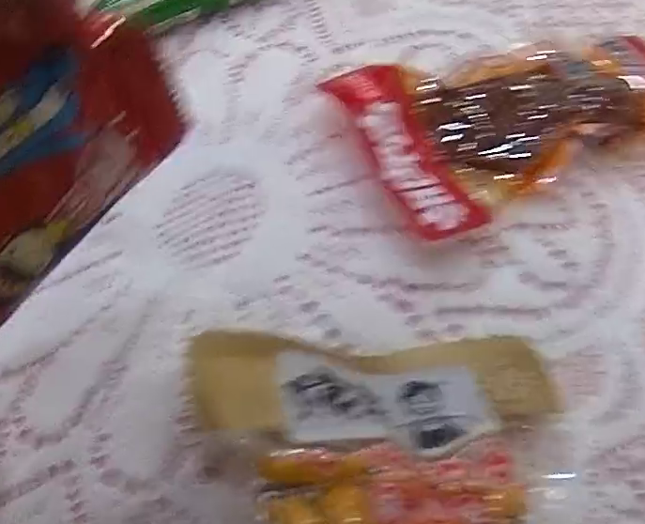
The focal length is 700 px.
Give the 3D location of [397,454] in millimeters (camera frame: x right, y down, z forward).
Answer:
(15, 38, 135)

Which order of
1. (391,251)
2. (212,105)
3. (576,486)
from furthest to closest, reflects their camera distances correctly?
(212,105) → (391,251) → (576,486)

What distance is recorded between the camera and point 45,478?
0.443 ft

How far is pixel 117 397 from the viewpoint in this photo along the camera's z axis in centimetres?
14.4

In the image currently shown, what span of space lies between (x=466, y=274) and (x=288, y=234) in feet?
0.136

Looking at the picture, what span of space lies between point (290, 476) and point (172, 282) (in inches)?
2.09

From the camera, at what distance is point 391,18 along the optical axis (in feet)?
0.676

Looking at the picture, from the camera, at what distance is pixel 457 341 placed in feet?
0.493

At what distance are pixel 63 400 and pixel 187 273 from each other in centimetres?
3.9

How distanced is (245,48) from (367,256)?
0.079 metres

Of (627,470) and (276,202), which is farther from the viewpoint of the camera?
(276,202)

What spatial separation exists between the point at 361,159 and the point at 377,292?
38 millimetres

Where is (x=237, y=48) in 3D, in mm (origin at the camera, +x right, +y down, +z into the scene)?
(-25, -63, 199)

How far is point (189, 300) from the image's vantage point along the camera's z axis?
0.155 m

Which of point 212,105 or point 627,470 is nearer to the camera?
point 627,470

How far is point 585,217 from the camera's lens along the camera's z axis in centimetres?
16.7

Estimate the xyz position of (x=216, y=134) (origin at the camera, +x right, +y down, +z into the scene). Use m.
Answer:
(-0.027, -0.033, 0.180)

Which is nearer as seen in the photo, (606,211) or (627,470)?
(627,470)

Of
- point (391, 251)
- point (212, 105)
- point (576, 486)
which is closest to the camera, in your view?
point (576, 486)

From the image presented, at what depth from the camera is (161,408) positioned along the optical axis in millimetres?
143

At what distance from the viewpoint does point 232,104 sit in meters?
0.186

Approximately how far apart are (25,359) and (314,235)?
0.234 ft

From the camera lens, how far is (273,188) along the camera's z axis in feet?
0.560
